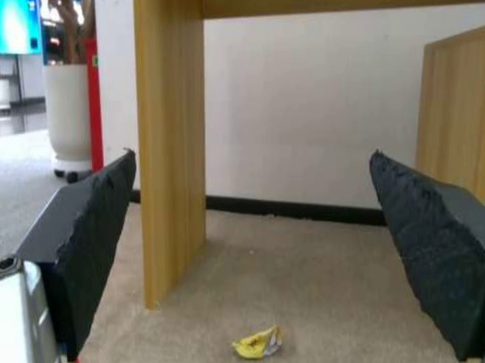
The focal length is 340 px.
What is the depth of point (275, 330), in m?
0.752
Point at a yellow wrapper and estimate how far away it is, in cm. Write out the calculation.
Position in the image: (257, 342)
Edges: (237, 354), (280, 337)
Apparent size = sqrt((280 - 237)**2 + (354 - 337)**2) = 46 px
Actual size ~ 10.2 cm
Distance = focal length * actual size / apparent size = 340 * 10.2 / 46 = 75.4 cm
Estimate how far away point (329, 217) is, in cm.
139.5
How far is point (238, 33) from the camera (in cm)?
140.3
